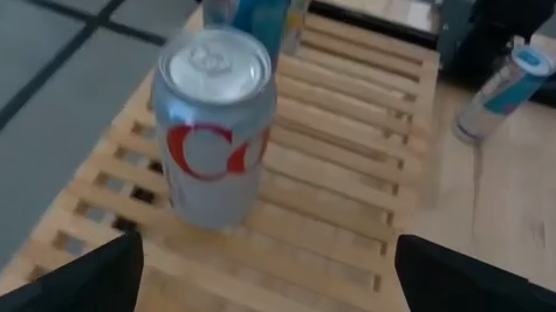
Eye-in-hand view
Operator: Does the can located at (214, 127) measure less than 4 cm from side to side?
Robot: Nope.
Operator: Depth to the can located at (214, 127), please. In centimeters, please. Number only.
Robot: 17.6
